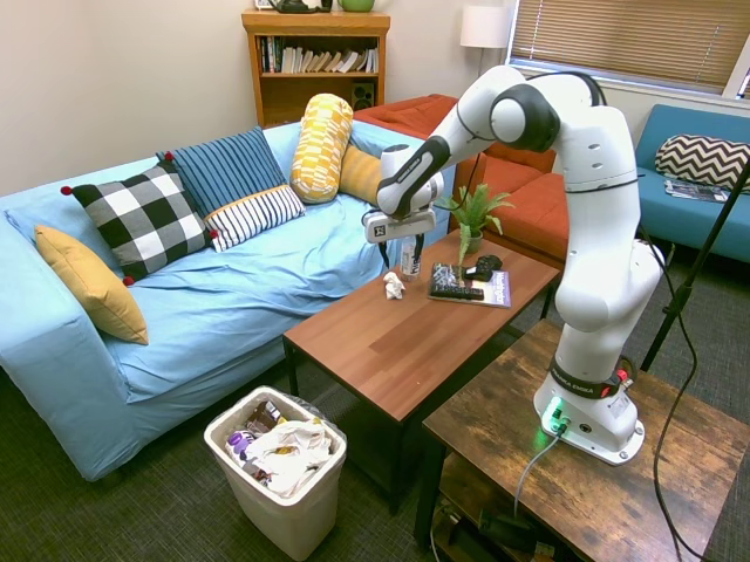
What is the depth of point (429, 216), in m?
1.278
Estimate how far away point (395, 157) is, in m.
1.141
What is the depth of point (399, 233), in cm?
128.8
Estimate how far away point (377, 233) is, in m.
1.271
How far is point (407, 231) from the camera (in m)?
1.290
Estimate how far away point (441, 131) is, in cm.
94.0
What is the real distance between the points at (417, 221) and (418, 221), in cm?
0.3
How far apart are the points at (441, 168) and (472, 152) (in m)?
0.070
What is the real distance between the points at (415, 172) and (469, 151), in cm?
12.2
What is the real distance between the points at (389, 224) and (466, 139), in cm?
39.7
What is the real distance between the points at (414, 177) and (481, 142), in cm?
15.9
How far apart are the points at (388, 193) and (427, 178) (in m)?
0.111
